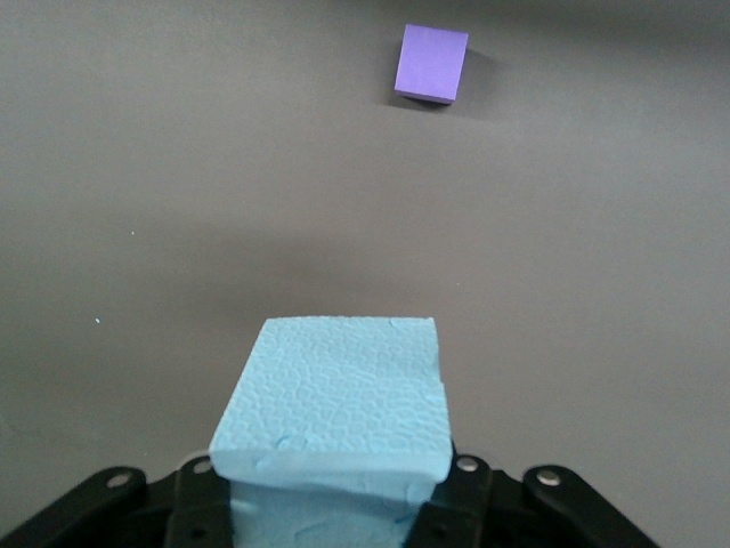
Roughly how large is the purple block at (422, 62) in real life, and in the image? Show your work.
Physical size ≈ 6.0 cm
Edge pixels: (399, 58), (461, 69)
Size in pixels = √((461 − 399)² + (69 − 58)²) = 63 px
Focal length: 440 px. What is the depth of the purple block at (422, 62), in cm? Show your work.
Distance from the camera = focal length × physical size / size in pixels = 440 × 6.0 / 63 = 41.9 cm
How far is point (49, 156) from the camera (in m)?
0.57
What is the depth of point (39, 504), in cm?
74.7
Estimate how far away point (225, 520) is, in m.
0.09
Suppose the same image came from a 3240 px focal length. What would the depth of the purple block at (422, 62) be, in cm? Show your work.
Distance from the camera = focal length × physical size / size in pixels = 3240 × 6.0 / 63 = 308.6 cm
